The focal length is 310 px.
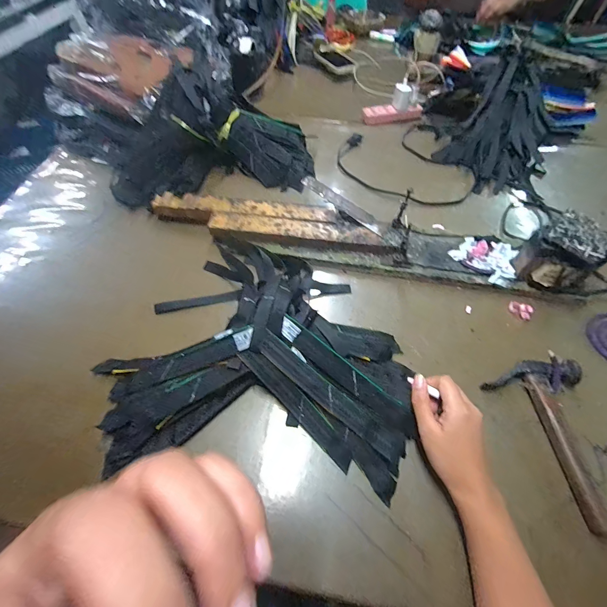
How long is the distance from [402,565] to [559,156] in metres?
0.855

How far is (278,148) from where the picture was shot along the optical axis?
0.631 metres

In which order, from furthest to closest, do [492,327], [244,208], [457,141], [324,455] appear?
[457,141] → [244,208] → [492,327] → [324,455]

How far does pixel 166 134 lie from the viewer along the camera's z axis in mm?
588

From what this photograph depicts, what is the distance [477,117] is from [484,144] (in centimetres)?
8.3

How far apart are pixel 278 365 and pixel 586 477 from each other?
0.366 metres

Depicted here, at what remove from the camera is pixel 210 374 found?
387 millimetres

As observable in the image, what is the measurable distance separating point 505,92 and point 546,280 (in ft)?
1.552

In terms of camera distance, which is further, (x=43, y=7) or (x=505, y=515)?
(x=43, y=7)

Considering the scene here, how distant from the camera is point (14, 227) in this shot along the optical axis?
61.4 centimetres

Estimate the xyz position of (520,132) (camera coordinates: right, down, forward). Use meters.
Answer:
(0.457, -0.361, 0.658)

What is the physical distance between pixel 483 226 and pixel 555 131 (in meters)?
0.379

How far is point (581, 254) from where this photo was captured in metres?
0.408

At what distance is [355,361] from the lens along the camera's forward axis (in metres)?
0.411

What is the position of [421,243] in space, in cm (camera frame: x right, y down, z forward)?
(20.1, -10.2, 53.1)

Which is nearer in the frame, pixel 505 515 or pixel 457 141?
pixel 505 515

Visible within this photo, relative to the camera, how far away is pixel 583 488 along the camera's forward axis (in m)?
0.342

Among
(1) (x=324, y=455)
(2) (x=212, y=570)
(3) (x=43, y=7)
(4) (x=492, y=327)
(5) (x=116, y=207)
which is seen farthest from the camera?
(3) (x=43, y=7)

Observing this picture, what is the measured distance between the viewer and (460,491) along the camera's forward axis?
1.030 ft

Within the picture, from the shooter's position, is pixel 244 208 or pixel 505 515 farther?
pixel 244 208

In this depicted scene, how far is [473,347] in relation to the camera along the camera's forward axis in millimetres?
450

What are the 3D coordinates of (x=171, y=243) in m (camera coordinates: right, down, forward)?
(-0.256, -0.116, 0.607)

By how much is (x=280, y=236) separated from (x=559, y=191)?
0.592 metres
